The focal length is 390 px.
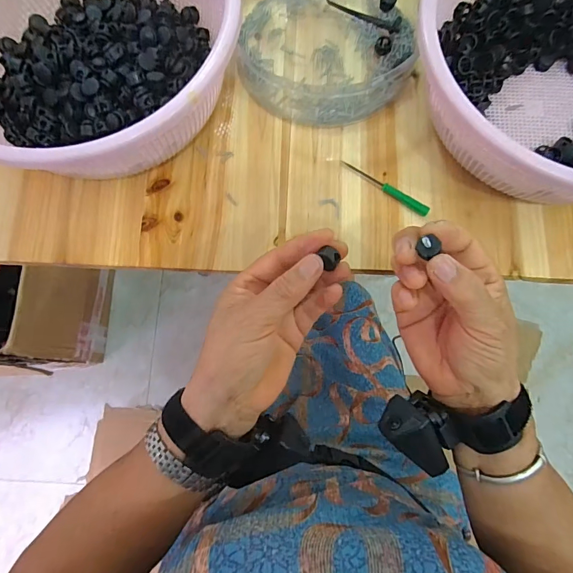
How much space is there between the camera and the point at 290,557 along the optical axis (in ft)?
0.712

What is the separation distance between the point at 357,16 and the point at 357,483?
0.483 m

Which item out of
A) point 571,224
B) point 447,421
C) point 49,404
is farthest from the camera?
point 49,404

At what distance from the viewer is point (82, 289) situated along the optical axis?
0.934 m

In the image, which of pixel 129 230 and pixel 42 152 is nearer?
pixel 42 152

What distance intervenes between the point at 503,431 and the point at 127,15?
49.7 centimetres

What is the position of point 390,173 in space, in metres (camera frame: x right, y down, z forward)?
(0.104, -0.112, 0.385)

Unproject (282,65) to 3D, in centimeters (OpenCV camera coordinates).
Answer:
(-0.4, -23.7, 41.6)

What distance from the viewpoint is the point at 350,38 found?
0.421 metres

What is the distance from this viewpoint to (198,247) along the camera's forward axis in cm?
37.5

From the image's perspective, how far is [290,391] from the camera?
1.958 ft

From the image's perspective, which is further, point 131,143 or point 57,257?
point 57,257

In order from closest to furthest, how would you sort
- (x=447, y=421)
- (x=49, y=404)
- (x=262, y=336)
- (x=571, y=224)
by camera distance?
(x=262, y=336) → (x=447, y=421) → (x=571, y=224) → (x=49, y=404)

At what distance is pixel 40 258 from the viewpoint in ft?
1.247

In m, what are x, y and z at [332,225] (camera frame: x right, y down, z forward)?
(0.044, -0.059, 0.373)

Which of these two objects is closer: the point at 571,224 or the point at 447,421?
the point at 447,421

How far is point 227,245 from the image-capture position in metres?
0.375

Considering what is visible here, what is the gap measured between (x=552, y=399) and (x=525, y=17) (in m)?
1.028

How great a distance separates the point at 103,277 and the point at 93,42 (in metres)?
0.848

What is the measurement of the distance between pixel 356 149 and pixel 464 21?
0.549 ft

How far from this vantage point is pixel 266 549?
22.0cm

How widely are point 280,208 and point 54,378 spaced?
1033 mm

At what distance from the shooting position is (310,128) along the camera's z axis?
0.400 metres
